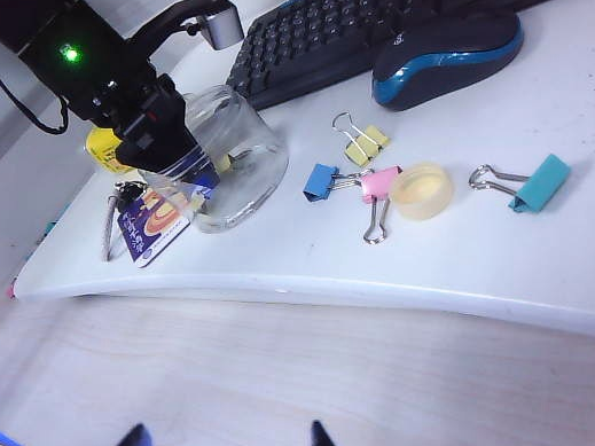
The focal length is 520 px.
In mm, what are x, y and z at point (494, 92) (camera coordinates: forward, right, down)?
(313, 116, -77)

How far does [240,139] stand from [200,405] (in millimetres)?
199

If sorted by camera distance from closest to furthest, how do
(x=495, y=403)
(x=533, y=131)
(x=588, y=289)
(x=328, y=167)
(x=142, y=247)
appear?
(x=588, y=289), (x=495, y=403), (x=533, y=131), (x=328, y=167), (x=142, y=247)

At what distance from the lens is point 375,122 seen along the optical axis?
0.371m

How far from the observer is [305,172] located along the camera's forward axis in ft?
1.261

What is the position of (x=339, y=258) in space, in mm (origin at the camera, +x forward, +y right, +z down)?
(302, 25, 21)

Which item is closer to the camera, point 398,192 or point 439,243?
point 439,243

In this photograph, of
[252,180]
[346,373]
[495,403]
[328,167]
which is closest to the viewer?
[495,403]

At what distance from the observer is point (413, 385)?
0.286 meters

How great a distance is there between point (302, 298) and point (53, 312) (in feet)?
1.464

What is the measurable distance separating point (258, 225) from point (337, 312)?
0.276ft

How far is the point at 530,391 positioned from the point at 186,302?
1.037 feet

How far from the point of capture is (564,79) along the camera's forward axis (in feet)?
0.933

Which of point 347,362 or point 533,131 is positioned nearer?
point 533,131

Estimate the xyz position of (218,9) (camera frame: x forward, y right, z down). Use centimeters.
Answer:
(33.9, -5.1, -13.9)

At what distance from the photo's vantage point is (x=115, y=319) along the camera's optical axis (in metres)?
0.543

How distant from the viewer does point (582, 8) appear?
31.3cm

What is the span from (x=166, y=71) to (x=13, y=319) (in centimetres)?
47.9

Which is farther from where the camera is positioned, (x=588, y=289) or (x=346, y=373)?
(x=346, y=373)

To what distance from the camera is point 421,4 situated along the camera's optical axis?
1.274ft

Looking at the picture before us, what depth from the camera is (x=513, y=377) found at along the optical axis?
0.256 meters

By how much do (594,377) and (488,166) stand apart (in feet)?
0.360

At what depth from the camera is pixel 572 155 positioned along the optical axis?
0.249 metres
